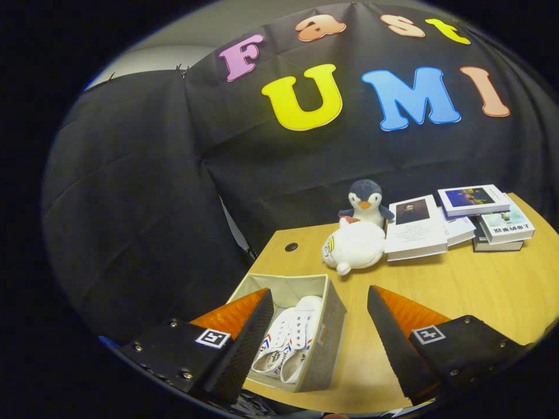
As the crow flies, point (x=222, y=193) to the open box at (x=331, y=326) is 97.2 centimeters.
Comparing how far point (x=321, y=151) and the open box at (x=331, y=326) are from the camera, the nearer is the open box at (x=331, y=326).
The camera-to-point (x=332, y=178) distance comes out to 78.8 centimeters.
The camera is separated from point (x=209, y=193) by 99.9 centimeters.
